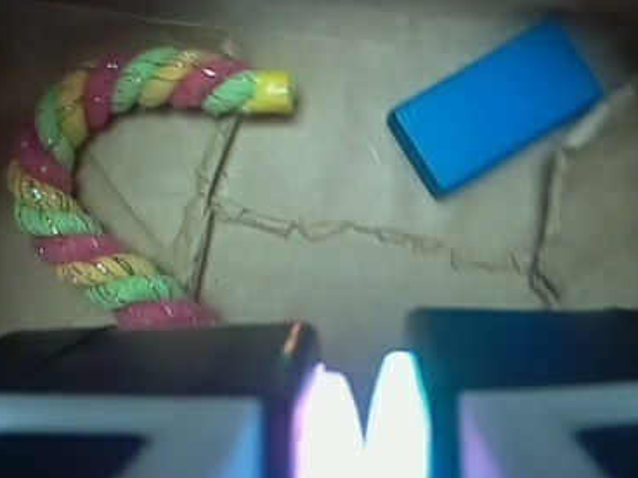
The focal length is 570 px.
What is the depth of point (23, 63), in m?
0.17
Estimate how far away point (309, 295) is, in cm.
17.2
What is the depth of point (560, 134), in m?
0.18
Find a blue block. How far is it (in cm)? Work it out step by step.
Location: (477, 116)
Opposite edges: (410, 158), (579, 56)
Size in the image = √((579 - 410)² + (158 - 56)²) = 197 px
Physical size ≈ 6.1 cm
Depth = focal length × physical size / size in the image = 570 × 6.1 / 197 = 17.6 cm
